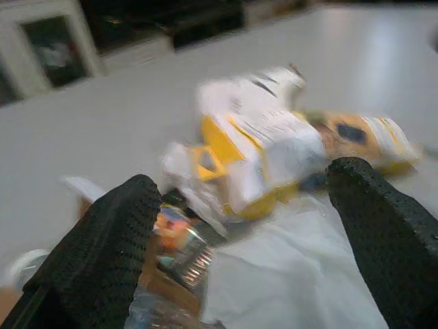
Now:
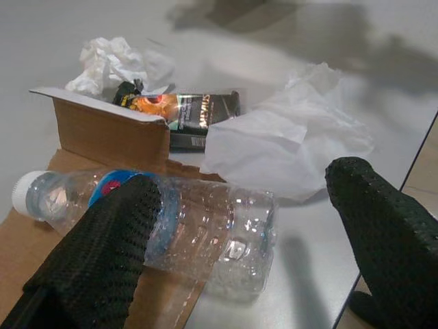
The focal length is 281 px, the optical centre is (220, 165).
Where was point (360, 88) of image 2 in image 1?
hidden
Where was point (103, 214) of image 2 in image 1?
on the gripper
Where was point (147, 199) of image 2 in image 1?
on the gripper
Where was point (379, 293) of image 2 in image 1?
on the gripper
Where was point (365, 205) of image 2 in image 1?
on the gripper
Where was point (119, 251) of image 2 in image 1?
on the gripper
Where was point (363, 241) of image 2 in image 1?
on the gripper
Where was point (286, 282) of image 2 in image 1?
out of view
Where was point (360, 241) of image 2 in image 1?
on the gripper
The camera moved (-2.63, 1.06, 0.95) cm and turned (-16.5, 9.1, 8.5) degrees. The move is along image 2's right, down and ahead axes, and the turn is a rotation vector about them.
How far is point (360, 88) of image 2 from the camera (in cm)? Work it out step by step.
In image 1: hidden, so can't triangulate
Depth ~ 23.1 cm
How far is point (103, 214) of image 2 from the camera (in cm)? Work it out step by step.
In image 1: it moves with the camera, so can't triangulate
Depth ~ 7.0 cm
